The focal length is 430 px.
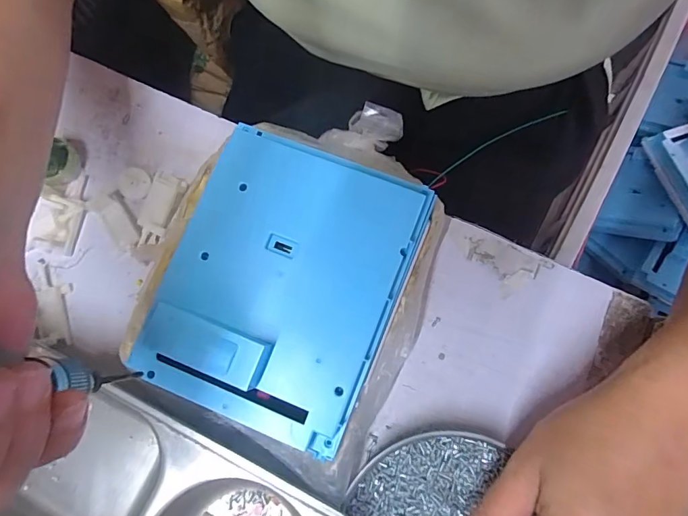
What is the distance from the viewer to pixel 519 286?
0.953 feet

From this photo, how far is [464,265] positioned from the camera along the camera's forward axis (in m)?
0.296

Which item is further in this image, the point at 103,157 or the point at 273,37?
the point at 273,37

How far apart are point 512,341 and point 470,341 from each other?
27mm

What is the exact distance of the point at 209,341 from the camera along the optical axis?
21.6cm

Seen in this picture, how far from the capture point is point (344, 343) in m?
0.227

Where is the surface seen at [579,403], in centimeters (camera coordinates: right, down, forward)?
(11.6, 7.1, 21.0)

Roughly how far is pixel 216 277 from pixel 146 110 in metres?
0.177

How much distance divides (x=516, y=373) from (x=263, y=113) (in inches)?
12.57

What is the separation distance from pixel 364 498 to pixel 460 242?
17.3cm

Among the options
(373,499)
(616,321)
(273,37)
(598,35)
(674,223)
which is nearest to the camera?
(598,35)

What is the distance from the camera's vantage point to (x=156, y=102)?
0.332 metres

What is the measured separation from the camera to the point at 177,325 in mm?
217

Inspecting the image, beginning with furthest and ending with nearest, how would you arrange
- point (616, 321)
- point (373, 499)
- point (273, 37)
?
point (273, 37)
point (616, 321)
point (373, 499)

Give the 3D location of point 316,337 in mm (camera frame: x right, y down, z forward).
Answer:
(-14, 42, 229)

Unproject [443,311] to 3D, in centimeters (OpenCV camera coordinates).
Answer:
(6.7, 3.6, 28.9)

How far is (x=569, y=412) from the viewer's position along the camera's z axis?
0.684 feet

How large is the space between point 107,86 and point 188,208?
0.500 feet

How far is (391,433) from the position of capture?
27.4 centimetres

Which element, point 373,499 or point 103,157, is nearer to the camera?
point 373,499

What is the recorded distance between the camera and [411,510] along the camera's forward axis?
9.97 inches

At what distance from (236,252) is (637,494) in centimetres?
21.5

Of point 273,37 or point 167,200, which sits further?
point 273,37
